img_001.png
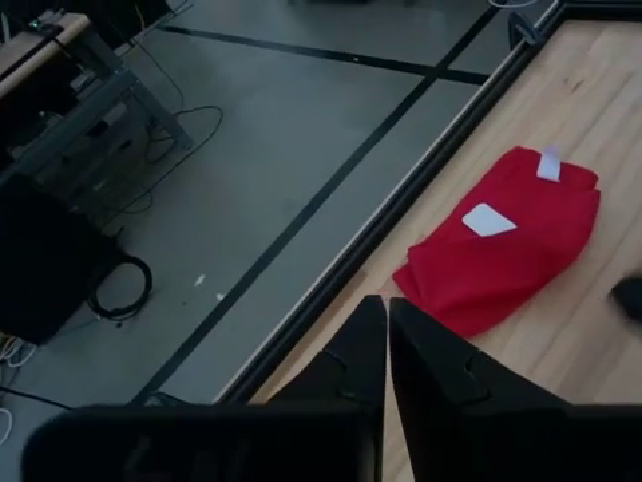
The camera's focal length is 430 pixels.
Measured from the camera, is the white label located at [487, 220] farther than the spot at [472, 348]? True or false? True
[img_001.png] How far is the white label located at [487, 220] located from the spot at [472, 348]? About 42.1cm
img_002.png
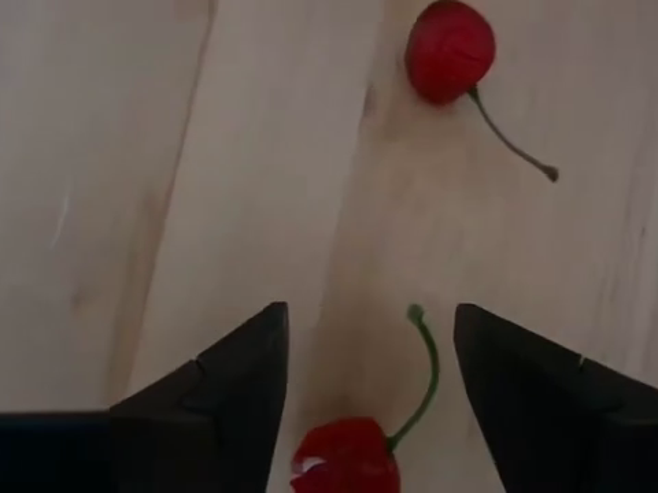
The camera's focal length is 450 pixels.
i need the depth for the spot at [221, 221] About 12.2cm
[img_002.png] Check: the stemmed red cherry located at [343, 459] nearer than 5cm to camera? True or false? False
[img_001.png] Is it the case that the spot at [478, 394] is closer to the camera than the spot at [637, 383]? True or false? True
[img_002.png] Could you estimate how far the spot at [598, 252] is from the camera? About 12.8cm
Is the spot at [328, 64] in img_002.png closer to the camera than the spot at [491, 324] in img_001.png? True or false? True
